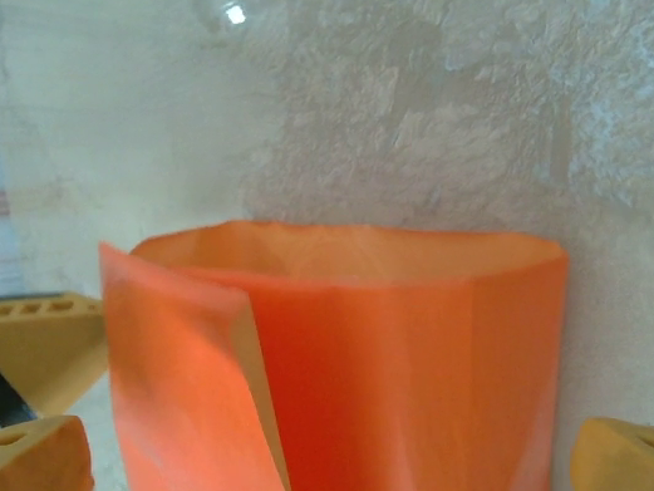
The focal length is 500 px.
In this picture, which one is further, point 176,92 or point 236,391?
point 176,92

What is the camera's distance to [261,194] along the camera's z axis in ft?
0.77

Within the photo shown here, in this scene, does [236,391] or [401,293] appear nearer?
[401,293]

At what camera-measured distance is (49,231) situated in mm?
487

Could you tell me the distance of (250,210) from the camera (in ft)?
0.79

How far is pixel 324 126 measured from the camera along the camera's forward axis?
0.651 feet

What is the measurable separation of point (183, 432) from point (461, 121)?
12.6 cm

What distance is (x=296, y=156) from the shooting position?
8.35 inches

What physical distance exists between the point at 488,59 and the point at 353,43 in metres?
0.06

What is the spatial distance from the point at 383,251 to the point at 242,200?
9.2cm

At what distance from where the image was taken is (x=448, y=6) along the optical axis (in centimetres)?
15.3

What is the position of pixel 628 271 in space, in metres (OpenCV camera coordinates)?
(0.079, 0.007, 0.128)

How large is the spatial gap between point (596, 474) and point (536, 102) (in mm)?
97

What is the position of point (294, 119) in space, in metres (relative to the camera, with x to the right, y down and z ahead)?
(-0.014, -0.053, 0.210)

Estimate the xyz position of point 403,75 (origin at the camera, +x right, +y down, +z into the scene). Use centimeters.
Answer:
(2.6, -5.7, 16.8)

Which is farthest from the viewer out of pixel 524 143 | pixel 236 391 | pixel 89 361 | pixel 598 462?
pixel 89 361

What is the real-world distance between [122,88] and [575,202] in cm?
28.8

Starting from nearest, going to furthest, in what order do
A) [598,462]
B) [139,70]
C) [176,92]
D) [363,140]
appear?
1. [598,462]
2. [363,140]
3. [176,92]
4. [139,70]

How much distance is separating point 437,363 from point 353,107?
11.9 centimetres

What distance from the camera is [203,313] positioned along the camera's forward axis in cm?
11.9

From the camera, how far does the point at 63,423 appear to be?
0.09 m

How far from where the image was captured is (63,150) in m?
0.42

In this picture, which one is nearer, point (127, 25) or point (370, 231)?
point (370, 231)
